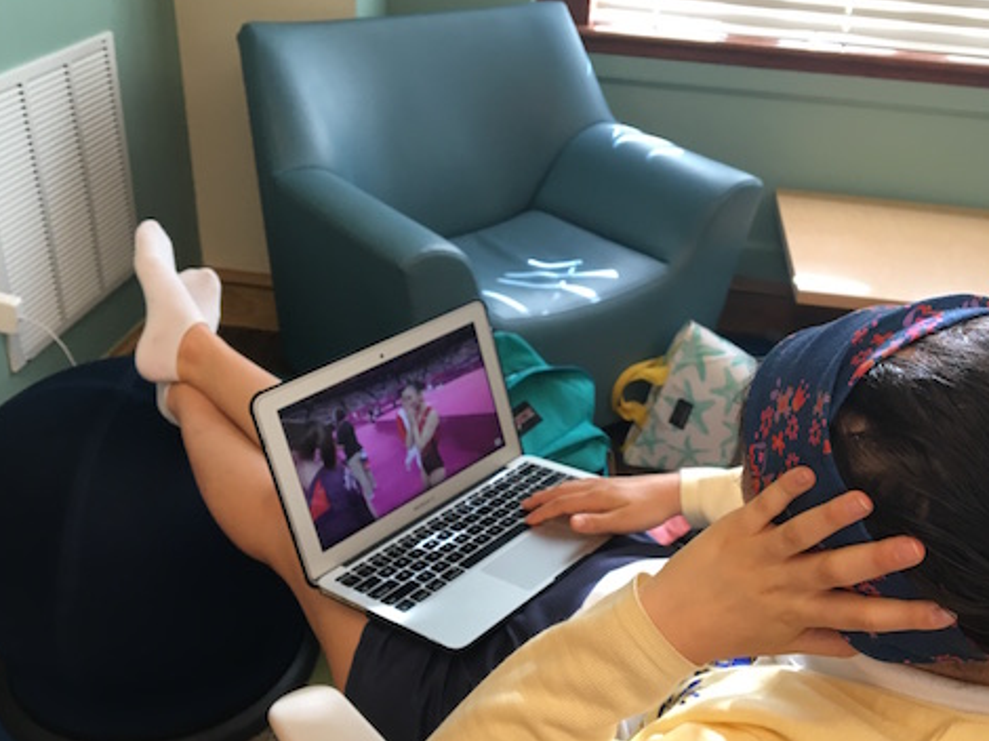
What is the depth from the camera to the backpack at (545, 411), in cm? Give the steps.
Opposite edges: (496, 330), (605, 474)
Physical size parallel to the image plane ~ 31.6 cm
Apparent size = sqrt((605 - 496)**2 + (474 - 330)**2) = 181 px
Focal length ~ 1080 px
Distance from the camera = focal length * physical size / apparent size = 1080 * 31.6 / 181 = 188.6 cm
